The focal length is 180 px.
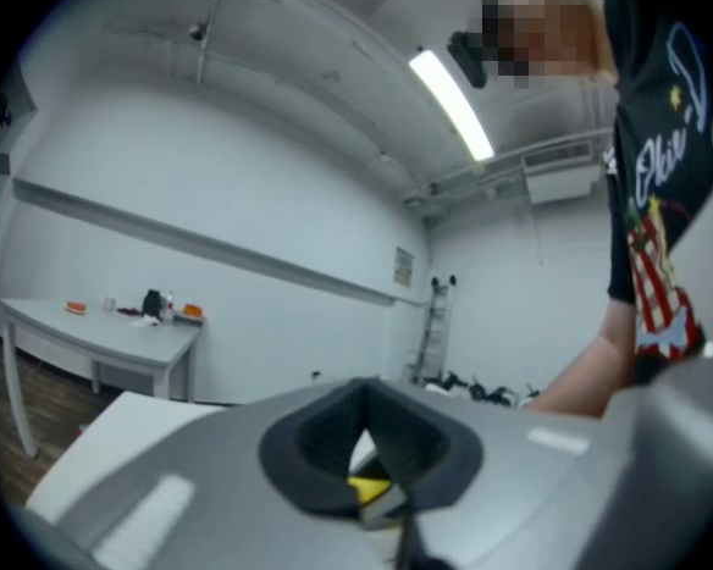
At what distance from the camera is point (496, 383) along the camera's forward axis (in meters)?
1.91

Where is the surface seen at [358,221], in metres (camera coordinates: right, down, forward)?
(0.020, -0.799, 2.243)

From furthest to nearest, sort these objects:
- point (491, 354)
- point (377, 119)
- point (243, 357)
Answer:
point (491, 354) → point (377, 119) → point (243, 357)

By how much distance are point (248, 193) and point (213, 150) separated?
1.850 ft

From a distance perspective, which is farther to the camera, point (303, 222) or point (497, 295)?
point (497, 295)

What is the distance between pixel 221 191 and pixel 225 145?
19.38 inches

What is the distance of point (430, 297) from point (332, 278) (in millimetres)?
1805

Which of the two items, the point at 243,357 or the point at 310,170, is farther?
the point at 310,170

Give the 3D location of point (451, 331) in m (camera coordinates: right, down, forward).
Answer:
(1.465, 0.723, 2.610)

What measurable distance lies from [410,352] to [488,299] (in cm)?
146.6

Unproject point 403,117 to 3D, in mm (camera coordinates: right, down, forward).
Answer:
(523, -1941, 1658)

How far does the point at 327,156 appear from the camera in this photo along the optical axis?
1984mm

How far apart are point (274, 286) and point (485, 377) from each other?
2.87 m

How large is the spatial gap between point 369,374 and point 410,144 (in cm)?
313.4

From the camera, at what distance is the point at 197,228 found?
121.9cm

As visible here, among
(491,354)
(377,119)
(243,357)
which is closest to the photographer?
(243,357)

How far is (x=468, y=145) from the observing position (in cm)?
140.8

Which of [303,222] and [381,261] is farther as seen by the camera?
[381,261]

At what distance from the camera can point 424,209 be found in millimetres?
2914

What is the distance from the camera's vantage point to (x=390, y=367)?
256.3 centimetres

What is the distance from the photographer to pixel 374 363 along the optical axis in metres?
2.44

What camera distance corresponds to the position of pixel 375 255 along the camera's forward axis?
2400 mm

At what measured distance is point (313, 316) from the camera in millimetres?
1922
